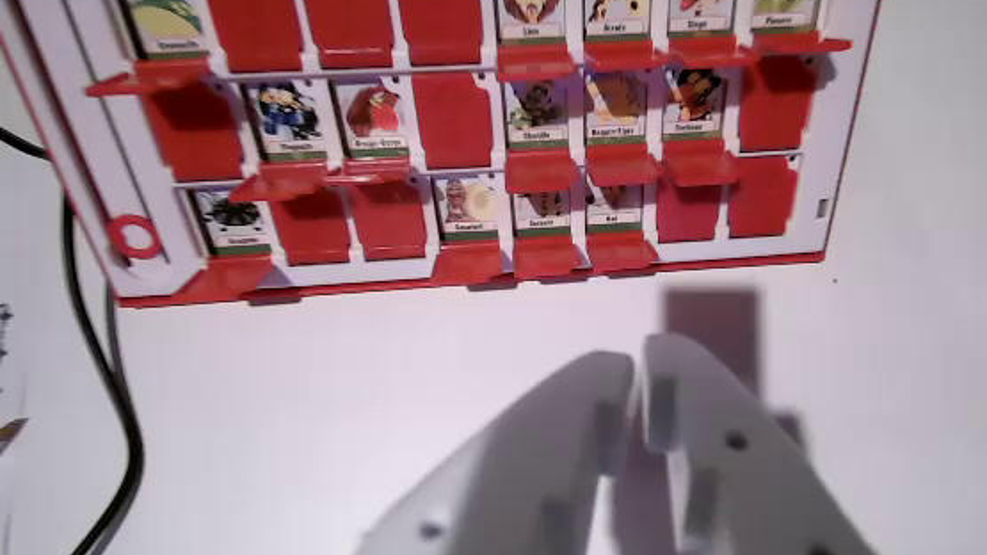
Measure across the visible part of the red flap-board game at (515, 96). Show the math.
Physical size ≈ 30.7 cm
Edge pixels: (25, 96), (858, 96)
Size in the image = 858 - 25 = 833 px
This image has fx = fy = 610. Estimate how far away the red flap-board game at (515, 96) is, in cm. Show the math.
Depth = focal length × physical size / size in the image = 610 × 30.7 / 833 = 22.5 cm
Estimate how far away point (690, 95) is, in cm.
23.9
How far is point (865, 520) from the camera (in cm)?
25.3
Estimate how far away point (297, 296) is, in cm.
27.1
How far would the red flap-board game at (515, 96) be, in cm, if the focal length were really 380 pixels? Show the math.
Depth = focal length × physical size / size in the image = 380 × 30.7 / 833 = 14.0 cm
